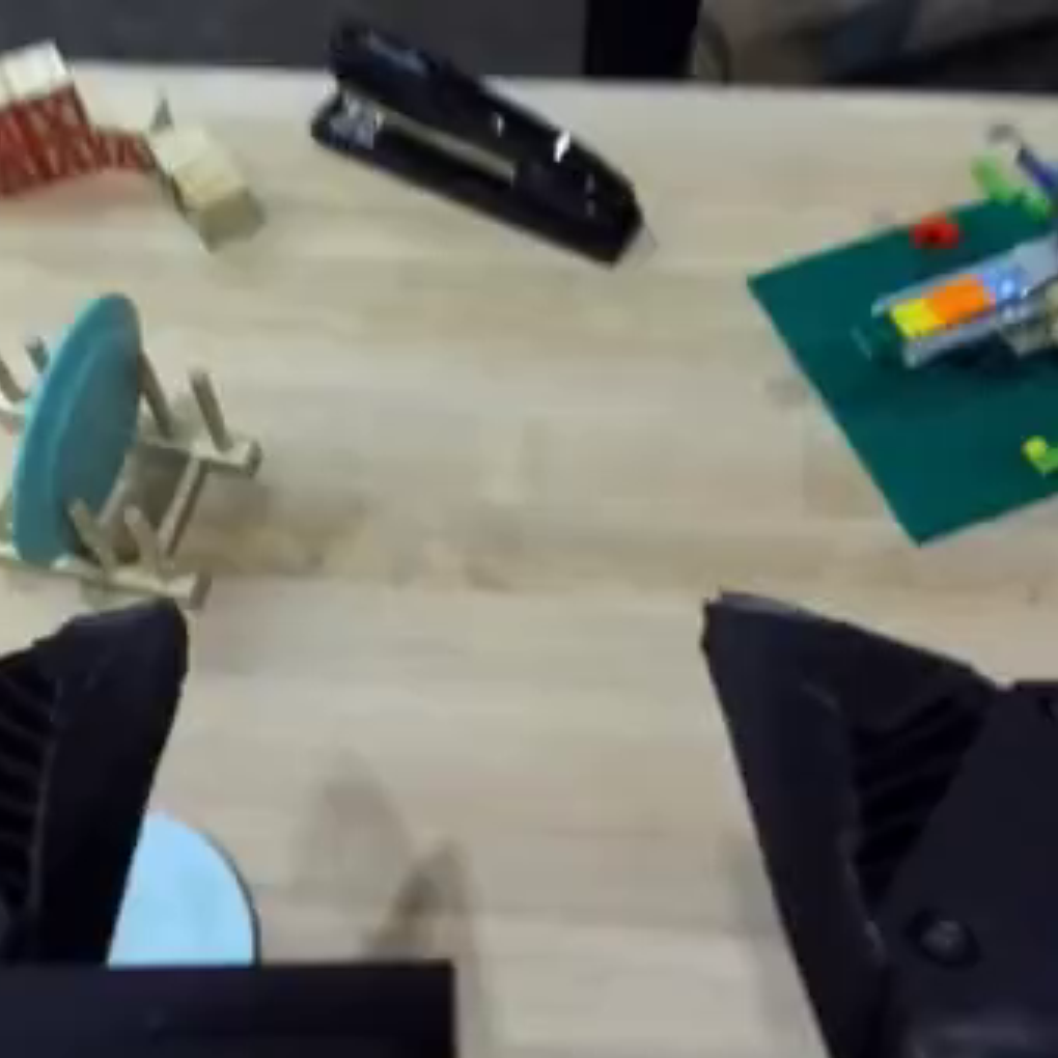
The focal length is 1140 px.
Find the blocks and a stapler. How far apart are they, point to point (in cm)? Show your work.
Blocks: at (66, 141), depth ≈ 58.5 cm
Stapler: at (483, 141), depth ≈ 56.2 cm
Difference in the image plane ≈ 21.4 cm
Depth difference = 58.5 − 56.2 = 2.3 cm
Total distance = √(difference in the image plane² + depth difference²) = √(21.4² + 2.3²) = 21.5 cm
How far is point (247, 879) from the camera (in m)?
0.439
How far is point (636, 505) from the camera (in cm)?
50.8
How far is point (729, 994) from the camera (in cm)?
41.6
